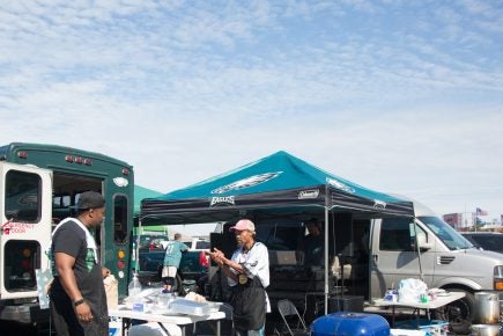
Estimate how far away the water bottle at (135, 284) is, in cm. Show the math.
Opposite edges: (134, 273), (133, 296)
Real span ≈ 37.7 cm
Span in pixels = √((134 − 133)² + (296 − 273)²) = 23 px
Focal length ≈ 550 px
Distance from the camera = focal length × real span / span in pixels = 550 × 37.7 / 23 = 901.5 cm
